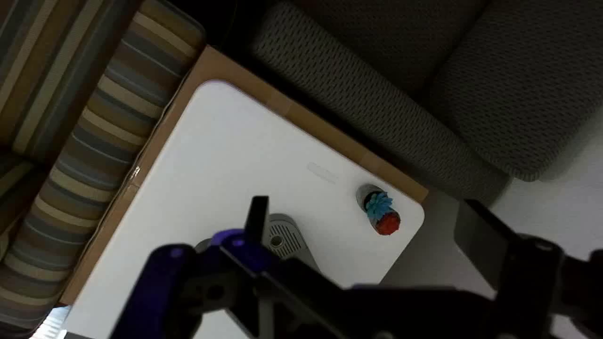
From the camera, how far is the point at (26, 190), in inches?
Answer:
29.5 inches
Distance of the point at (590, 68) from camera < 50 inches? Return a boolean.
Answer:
True
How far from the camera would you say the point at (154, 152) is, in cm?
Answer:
67.2 centimetres
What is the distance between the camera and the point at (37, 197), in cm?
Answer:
69.4 centimetres
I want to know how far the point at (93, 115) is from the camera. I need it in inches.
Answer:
26.2 inches
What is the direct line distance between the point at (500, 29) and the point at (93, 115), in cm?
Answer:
94.6 centimetres
